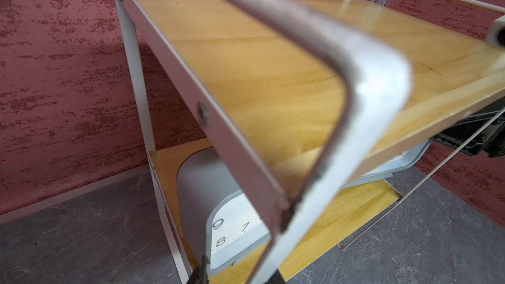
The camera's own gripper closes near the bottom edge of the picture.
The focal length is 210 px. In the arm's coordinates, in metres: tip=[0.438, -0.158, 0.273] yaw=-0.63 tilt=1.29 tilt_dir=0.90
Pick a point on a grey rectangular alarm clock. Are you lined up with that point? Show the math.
Grey rectangular alarm clock: pixel (225, 231)
Going straight down, the gripper lands at: (235, 273)
Offset right in the picture ≈ -0.001 m
Offset up in the picture ≈ 0.042 m
Picture right, in the arm's axes = (cos(yaw), sin(yaw)) = (cos(-0.63), sin(-0.63)) = (0.808, -0.589)
Picture up, in the arm's axes = (-sin(yaw), cos(yaw)) = (0.589, 0.808)
Move = offset right × picture right + offset up × picture up = -0.001 × (0.808, -0.589) + 0.042 × (0.589, 0.808) = (0.024, 0.035) m
New position = tip + move = (0.438, -0.158) + (0.024, 0.035) = (0.462, -0.123) m
Length of the move = √(0.024² + 0.035²) = 0.042 m
Lined up (within 0.02 m)? 0.042 ≥ 0.02, so no
